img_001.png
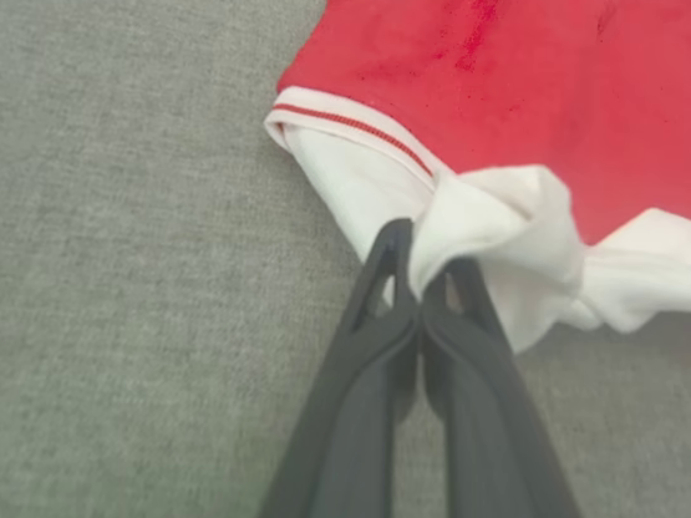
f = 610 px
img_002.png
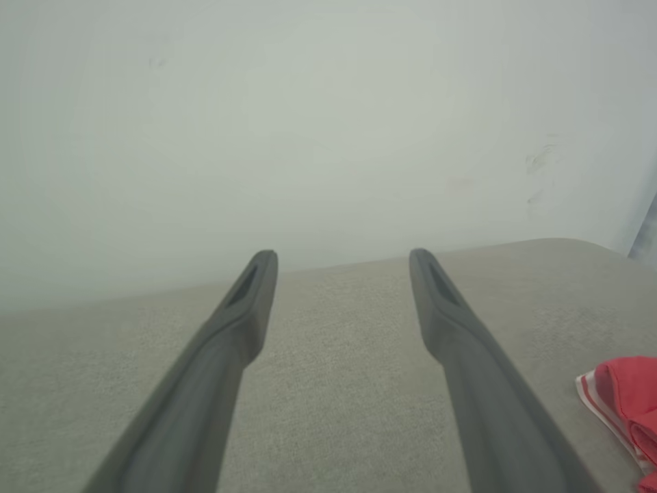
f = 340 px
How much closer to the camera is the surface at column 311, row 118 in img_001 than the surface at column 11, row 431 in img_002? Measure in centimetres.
7 centimeters
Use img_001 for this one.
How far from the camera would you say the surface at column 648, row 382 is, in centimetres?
About 17 centimeters
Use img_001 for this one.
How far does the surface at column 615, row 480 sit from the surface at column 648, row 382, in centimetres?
About 3 centimeters
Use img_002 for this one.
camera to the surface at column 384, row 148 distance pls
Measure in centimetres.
About 58 centimeters
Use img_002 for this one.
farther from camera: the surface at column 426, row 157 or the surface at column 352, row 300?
The surface at column 426, row 157
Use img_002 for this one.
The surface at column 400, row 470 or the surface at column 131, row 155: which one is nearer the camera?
The surface at column 400, row 470
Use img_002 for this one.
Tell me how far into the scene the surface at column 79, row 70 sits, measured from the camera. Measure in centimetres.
About 42 centimeters
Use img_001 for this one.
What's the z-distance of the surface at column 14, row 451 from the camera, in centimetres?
About 13 centimeters
